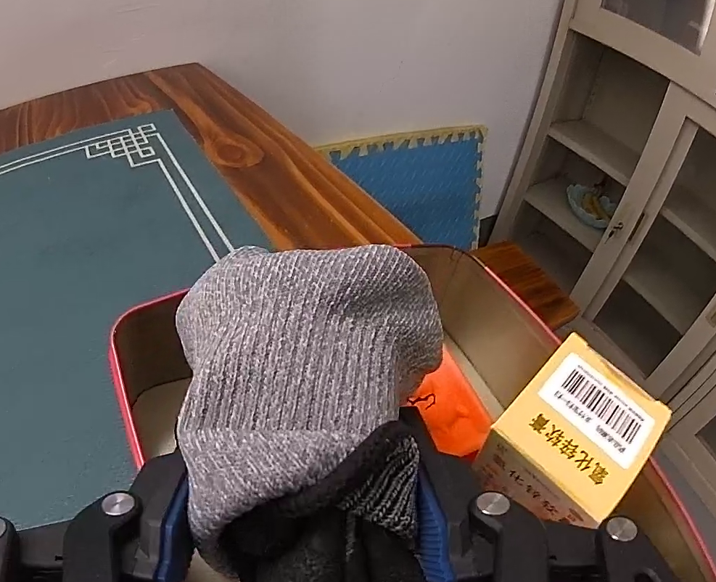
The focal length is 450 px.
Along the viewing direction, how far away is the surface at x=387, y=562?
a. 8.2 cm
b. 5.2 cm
a. 8.2 cm
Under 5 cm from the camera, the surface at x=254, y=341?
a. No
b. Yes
a. No
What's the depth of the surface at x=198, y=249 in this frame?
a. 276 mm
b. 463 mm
a. 276 mm
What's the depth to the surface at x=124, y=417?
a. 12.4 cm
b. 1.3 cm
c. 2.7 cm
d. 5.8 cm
a. 12.4 cm
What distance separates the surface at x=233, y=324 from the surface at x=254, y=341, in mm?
9 mm
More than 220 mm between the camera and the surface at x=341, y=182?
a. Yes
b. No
a. Yes
